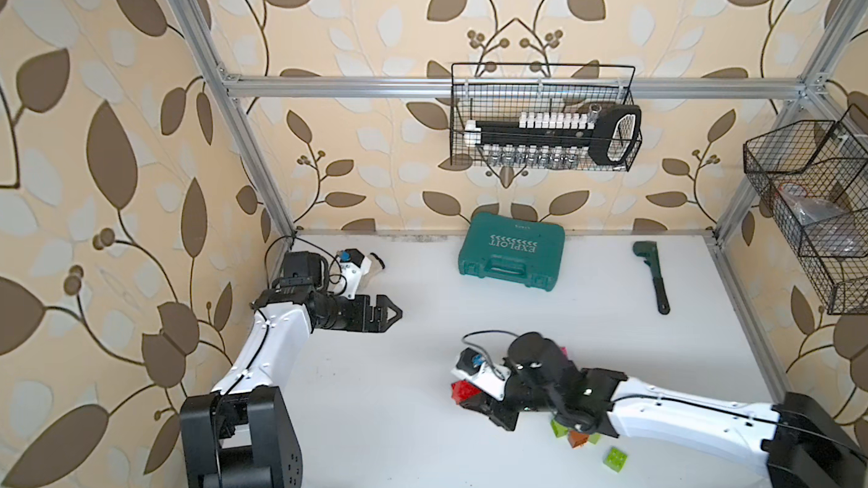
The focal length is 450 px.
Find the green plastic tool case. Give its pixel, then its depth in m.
(516, 249), 1.129 m
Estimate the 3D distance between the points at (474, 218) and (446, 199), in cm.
9.3
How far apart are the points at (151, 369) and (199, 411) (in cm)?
41.2
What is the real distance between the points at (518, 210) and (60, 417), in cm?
97.2
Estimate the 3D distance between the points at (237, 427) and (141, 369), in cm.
39.5
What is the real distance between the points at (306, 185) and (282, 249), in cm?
21.6
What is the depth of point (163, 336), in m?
0.793
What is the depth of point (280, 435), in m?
0.457
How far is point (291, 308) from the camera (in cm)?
61.1
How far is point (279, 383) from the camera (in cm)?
50.9
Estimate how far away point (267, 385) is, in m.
0.477
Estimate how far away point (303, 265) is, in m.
0.709
